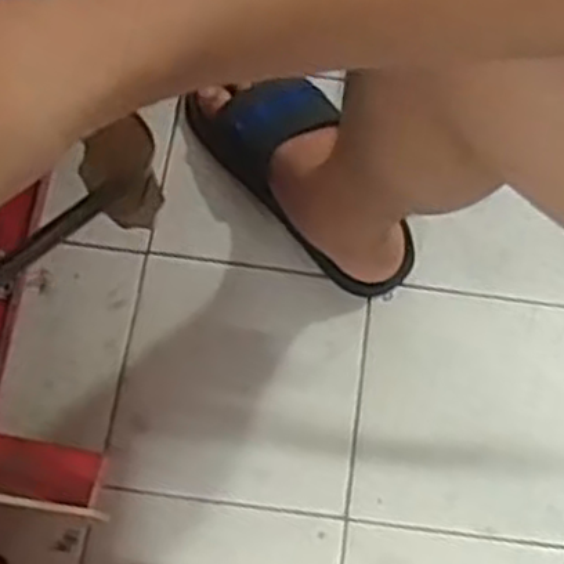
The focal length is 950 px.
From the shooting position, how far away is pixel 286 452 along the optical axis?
0.79 meters

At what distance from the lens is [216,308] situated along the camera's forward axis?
2.727 ft

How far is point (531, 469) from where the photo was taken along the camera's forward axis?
2.566ft

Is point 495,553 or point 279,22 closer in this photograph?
point 279,22

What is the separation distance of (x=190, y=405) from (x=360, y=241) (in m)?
0.20

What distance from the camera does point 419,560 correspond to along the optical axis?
2.503ft

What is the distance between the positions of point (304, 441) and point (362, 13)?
0.56 m

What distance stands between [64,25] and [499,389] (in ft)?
2.07

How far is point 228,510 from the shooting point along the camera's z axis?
0.78m

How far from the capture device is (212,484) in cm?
78.1

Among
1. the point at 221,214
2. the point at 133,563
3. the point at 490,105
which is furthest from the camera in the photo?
the point at 221,214

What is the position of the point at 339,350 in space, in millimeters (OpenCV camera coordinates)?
(49, 57, 813)

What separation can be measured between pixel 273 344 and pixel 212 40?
57.6cm

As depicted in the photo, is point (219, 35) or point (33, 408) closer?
point (219, 35)

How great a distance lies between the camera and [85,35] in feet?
0.80

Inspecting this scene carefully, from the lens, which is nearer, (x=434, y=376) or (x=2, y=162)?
(x=2, y=162)

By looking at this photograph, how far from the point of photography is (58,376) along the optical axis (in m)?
0.80

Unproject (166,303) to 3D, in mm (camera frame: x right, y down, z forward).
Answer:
(-99, 17, 833)

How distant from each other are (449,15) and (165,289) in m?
0.58

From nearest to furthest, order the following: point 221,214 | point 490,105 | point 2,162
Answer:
1. point 2,162
2. point 490,105
3. point 221,214

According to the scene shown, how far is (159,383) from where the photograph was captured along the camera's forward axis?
80.9cm

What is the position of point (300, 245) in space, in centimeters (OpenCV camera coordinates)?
(1.7, -3.3, 84.0)

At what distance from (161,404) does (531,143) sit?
514mm
